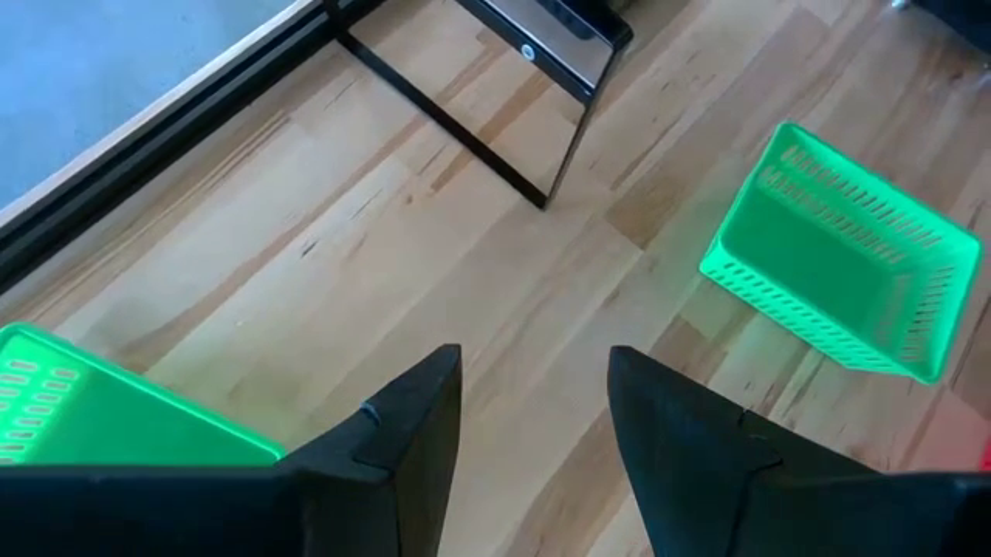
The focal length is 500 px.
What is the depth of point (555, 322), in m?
0.333
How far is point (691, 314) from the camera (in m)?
0.345
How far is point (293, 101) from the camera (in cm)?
35.3
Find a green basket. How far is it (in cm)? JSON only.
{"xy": [833, 252], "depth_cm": 37.0}
